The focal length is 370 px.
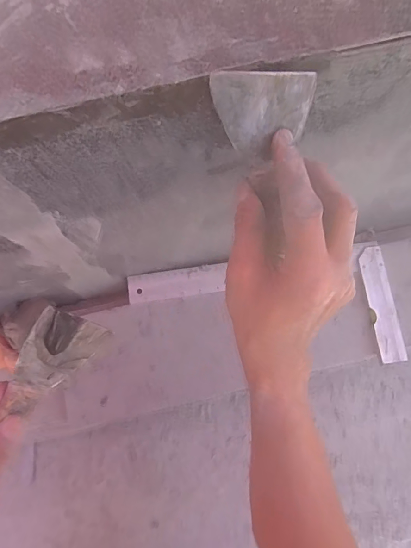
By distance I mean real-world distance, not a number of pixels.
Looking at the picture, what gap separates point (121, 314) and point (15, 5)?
0.355 m

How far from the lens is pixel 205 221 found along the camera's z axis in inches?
15.51

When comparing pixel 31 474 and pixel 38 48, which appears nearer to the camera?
pixel 38 48

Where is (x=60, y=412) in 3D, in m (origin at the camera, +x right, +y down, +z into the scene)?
(-0.195, 0.186, 0.494)

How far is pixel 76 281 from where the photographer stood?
47.9cm

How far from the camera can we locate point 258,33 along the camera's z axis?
0.221 metres

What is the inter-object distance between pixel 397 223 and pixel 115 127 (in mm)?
480

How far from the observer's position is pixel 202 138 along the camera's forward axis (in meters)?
0.263

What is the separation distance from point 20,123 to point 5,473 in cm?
53.4

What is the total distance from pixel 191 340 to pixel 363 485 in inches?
12.81

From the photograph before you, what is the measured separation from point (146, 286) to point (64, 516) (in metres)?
0.351

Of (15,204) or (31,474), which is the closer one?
(15,204)

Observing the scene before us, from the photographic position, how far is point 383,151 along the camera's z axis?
1.120 feet

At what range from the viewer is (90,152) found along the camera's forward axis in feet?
0.815

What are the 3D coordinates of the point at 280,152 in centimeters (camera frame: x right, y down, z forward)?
(4.5, -7.4, 22.3)

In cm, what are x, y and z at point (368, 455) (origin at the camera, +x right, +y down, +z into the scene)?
(23.8, 26.5, 53.5)

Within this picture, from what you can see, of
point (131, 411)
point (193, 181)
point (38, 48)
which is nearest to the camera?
point (38, 48)

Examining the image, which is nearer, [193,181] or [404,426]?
[193,181]

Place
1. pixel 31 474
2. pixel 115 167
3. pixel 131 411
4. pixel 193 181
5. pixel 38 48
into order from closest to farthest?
pixel 38 48 → pixel 115 167 → pixel 193 181 → pixel 131 411 → pixel 31 474

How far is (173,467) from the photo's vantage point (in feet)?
1.774

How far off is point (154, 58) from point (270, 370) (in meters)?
0.222

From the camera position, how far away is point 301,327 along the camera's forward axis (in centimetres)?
25.6

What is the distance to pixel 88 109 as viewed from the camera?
0.213 meters
